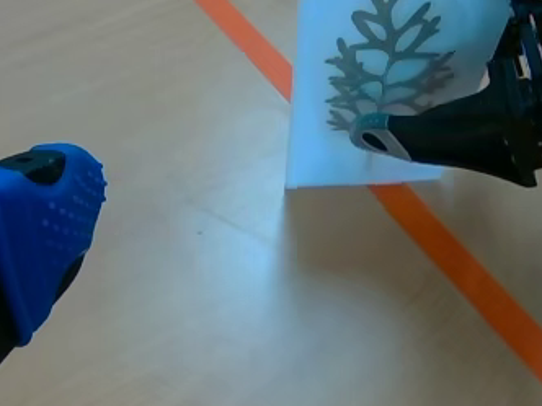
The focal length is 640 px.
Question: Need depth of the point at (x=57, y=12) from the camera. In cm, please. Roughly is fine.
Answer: 42 centimetres

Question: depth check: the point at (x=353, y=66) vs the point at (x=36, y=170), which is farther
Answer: the point at (x=353, y=66)

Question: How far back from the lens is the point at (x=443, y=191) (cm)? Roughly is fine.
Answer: 35 centimetres

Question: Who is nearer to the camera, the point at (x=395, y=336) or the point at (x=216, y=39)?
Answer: the point at (x=395, y=336)

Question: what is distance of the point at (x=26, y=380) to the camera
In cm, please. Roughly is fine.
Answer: 30 centimetres

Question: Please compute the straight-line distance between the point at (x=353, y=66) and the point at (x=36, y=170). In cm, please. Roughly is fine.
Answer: 20 centimetres

